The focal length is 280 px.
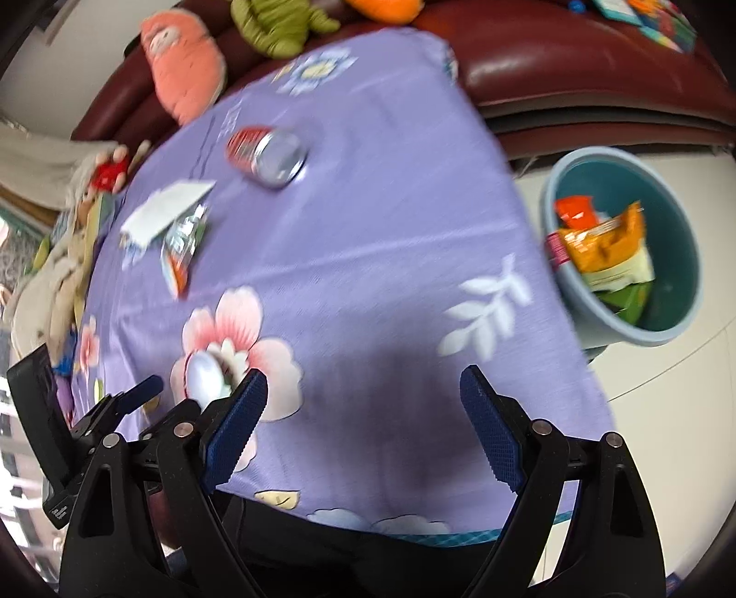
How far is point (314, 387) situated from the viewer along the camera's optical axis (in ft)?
0.625

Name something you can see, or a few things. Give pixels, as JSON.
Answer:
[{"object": "dark red sofa", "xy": [552, 60]}, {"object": "orange snack bag", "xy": [607, 239]}, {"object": "blue-green bin", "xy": [681, 221]}]

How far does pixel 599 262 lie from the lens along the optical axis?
0.214 metres

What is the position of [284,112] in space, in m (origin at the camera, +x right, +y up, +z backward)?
(-0.110, 0.258, -0.323)

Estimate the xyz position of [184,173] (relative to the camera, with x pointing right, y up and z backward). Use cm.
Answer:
(-31.1, 21.4, -38.5)

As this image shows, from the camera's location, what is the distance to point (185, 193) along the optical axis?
33.1 centimetres

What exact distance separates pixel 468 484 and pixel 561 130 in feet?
2.397

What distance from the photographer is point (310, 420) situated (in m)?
0.184

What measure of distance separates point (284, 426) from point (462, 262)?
0.569 ft

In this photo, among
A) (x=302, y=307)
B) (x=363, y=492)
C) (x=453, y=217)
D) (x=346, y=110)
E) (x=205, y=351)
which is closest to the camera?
(x=363, y=492)

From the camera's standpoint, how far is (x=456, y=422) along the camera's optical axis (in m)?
0.152

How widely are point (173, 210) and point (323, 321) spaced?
0.275 m

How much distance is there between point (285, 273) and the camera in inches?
8.99

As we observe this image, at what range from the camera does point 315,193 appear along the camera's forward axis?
0.245m

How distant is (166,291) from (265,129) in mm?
229

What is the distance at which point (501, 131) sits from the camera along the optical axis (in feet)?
1.612

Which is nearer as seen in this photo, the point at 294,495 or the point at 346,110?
the point at 294,495

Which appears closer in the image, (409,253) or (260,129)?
(409,253)
